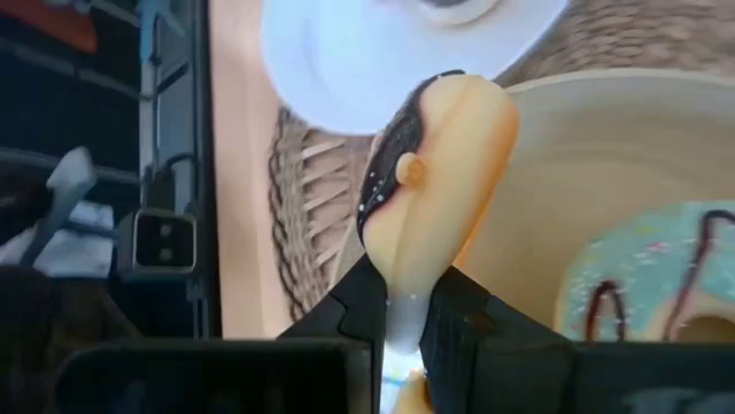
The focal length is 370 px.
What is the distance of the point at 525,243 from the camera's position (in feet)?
0.505

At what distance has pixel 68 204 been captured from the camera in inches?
25.13

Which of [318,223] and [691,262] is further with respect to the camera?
[318,223]

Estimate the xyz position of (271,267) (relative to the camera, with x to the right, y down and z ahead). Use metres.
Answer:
(-0.064, 0.040, 0.247)

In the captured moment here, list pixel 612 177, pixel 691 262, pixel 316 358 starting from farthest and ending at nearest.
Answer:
1. pixel 612 177
2. pixel 691 262
3. pixel 316 358

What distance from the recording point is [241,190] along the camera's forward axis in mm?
278

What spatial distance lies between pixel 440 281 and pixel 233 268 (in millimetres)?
222

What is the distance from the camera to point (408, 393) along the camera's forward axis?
0.478ft

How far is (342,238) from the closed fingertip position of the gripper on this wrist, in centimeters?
10.9

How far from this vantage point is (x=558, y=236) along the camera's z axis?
14.7 cm

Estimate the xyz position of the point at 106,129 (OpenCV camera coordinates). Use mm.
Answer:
(-1104, -326, 1558)

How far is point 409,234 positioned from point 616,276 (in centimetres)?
7.4

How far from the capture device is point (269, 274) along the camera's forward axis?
0.812 feet

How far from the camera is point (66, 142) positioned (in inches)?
57.12

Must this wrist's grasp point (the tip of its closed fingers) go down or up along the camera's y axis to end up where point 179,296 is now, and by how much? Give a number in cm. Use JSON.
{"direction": "down", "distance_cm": 4.9}

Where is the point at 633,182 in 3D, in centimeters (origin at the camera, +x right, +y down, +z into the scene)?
(9.6, -0.9, 13.4)

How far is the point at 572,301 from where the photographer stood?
0.388ft

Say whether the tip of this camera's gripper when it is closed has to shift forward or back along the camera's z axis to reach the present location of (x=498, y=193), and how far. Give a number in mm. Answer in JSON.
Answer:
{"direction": "forward", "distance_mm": 53}

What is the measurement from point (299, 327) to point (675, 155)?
137mm

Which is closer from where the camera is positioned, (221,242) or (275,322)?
(275,322)

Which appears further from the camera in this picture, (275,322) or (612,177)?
(275,322)

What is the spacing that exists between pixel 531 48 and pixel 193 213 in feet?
0.840

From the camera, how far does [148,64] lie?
1.716 metres

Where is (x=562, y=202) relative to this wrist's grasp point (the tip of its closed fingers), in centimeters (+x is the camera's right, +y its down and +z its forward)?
(6.6, -2.0, 3.9)

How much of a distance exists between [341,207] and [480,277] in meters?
0.091

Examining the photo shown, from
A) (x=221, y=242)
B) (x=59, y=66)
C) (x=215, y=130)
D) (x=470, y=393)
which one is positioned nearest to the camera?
(x=470, y=393)
